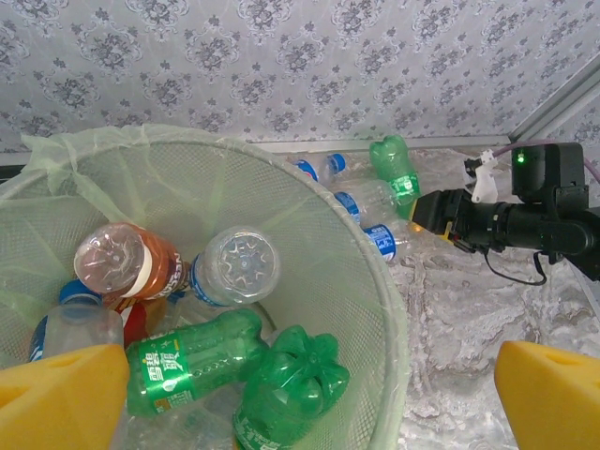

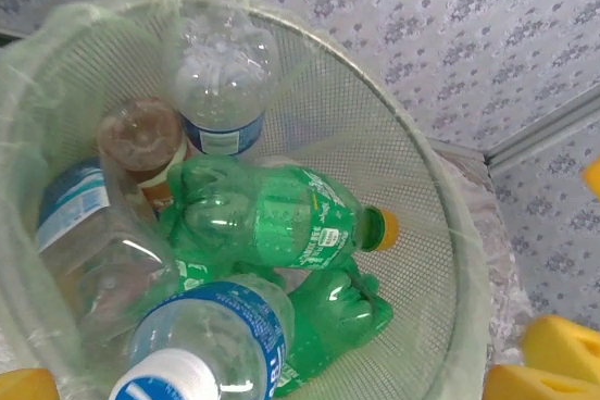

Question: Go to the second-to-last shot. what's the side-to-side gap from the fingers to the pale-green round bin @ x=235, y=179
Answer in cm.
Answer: left by 5.8 centimeters

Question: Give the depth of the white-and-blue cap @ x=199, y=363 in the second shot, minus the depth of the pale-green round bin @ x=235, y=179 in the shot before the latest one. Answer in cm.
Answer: -14.4 centimeters

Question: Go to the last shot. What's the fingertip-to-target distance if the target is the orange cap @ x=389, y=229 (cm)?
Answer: 22.0 centimeters

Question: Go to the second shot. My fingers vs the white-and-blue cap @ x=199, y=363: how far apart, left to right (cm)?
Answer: left by 2.3 centimeters

